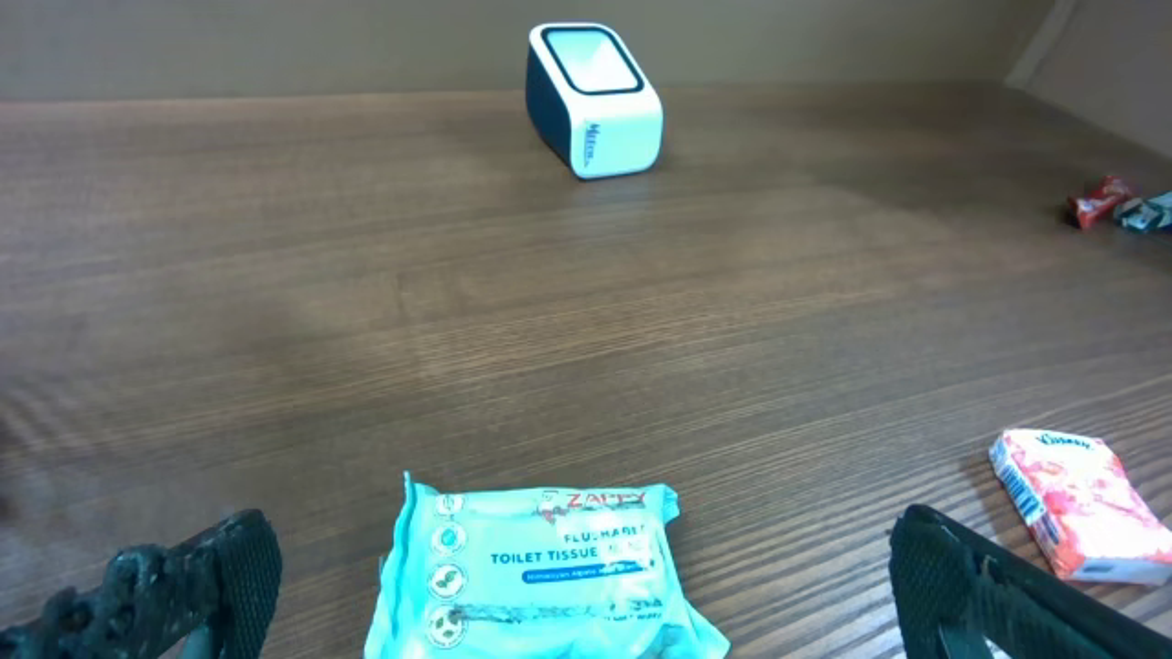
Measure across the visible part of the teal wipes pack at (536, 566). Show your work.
Actual size: about 10.9 cm
Endpoints: (383, 566), (674, 566)
Size in pixels = 674 - 383 = 291 px
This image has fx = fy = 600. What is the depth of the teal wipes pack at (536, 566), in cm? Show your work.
Distance = focal length * actual size / size in pixels = 600 * 10.9 / 291 = 22.5 cm
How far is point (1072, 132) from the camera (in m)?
0.772
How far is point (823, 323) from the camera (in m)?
0.401
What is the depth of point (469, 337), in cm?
34.5
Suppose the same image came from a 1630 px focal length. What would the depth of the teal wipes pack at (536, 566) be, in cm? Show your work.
Distance = focal length * actual size / size in pixels = 1630 * 10.9 / 291 = 61.1 cm
